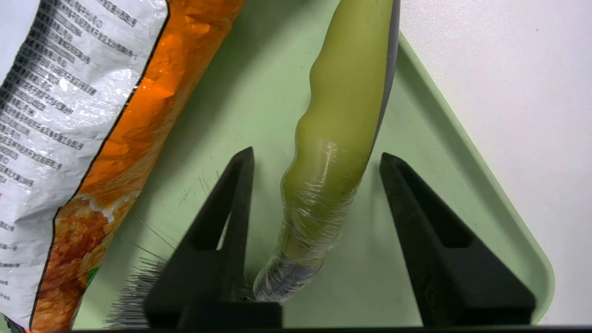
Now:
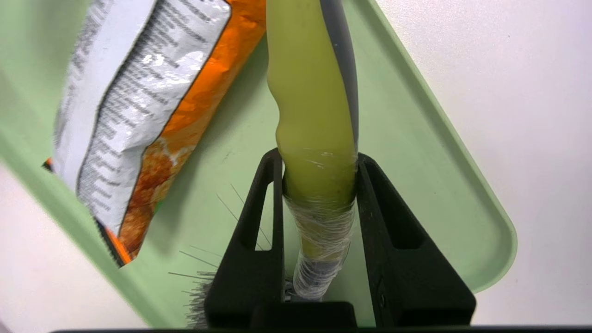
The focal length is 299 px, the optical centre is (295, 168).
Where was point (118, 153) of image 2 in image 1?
[8, 225]
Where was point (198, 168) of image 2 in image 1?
[148, 214]
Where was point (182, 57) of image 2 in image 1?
[101, 78]
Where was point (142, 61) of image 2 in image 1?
[36, 85]
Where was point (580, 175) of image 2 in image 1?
out of view
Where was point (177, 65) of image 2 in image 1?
[94, 91]
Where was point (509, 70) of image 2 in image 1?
[539, 81]
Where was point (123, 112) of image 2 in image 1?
[10, 164]
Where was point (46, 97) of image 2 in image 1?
out of view
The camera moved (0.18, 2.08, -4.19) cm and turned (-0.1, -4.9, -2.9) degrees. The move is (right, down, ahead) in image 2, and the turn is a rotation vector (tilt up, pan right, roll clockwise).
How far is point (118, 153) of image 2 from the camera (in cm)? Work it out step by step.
Match in image 1: (8, 225)
Lens distortion: small
With the camera's turn undone = (8, 225) rotated by (0.1, 4.9, 2.9) degrees = (51, 207)
Shift in x = 51 - 118 = -67 px
Pixels from centre = 51 - 295 = -244 px
Depth = (focal length * move right - pixels from centre * move ahead) / shift = (299 * 0.18 - (-244) * (-4.19)) / (-67) = (53.82 - 1022.36) / (-67) = -968.54 / (-67) = 14.5 cm
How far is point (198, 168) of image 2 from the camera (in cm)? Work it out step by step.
Match in image 1: (148, 214)
Lens distortion: small
With the camera's turn undone = (148, 214) rotated by (0.1, 4.9, 2.9) degrees = (177, 205)
Shift in y = 205 - 168 = 37 px
Pixels from centre = 205 - 168 = 37 px
Depth = (focal length * move down - pixels from centre * move ahead) / shift = (299 * 2.08 - 37 * (-4.19)) / 37 = (621.92 - (-155.03)) / 37 = 776.95 / 37 = 21.0 cm
